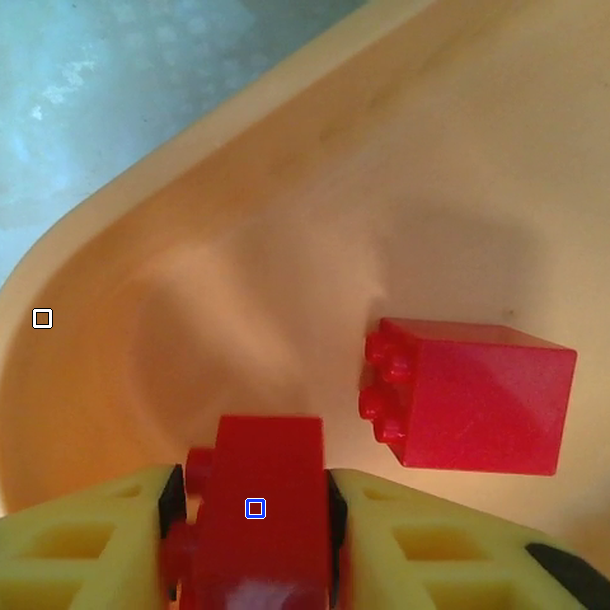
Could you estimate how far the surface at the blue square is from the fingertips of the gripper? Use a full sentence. Distance from the claw tips to the surface at the blue square is estimated at 0.014 m.
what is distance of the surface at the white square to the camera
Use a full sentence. The estimated depth of the surface at the white square from the camera is 0.084 m.
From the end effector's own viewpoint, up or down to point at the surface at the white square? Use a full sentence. For the jaws to point directly at the surface at the white square, the camera frame direction is up.
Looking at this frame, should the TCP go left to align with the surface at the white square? Yes
